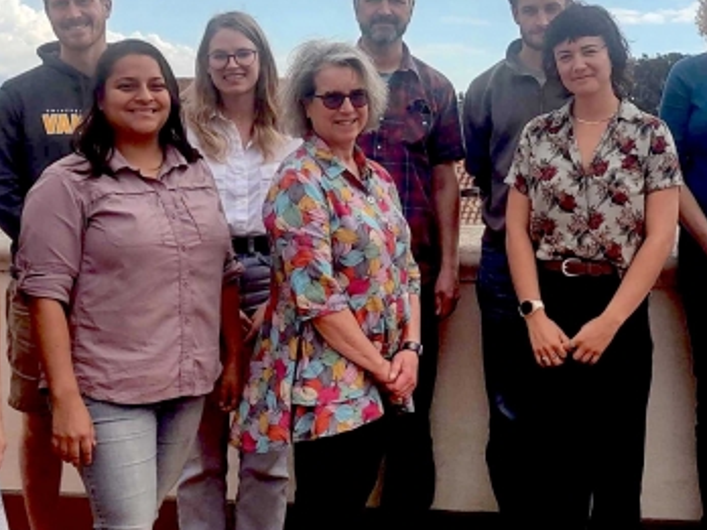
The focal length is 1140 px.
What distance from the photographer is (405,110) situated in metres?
3.35

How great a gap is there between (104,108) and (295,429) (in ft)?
2.73

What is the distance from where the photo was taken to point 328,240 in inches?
101

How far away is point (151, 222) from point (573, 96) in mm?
1180

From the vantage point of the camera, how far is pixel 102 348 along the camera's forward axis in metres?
2.49

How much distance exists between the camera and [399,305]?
272cm

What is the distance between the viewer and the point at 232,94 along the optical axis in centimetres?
303

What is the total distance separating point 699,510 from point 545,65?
5.06 feet

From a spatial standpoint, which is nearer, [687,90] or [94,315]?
[94,315]

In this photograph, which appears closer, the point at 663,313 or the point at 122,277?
the point at 122,277

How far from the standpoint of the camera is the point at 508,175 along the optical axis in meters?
2.97

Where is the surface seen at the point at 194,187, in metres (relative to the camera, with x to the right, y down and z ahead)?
(-0.36, -0.18, 2.61)

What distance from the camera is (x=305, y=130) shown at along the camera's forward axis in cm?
271

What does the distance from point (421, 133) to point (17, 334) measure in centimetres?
126

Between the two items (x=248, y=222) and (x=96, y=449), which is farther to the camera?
(x=248, y=222)

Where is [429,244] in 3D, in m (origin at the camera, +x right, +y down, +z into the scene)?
(0.23, -0.06, 3.42)

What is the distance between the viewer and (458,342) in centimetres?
369

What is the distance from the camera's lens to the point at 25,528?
4.16m

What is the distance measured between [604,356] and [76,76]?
1651 millimetres

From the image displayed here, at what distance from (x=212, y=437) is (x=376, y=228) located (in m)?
0.87

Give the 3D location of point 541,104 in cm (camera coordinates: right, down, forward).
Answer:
(54, -46, 324)
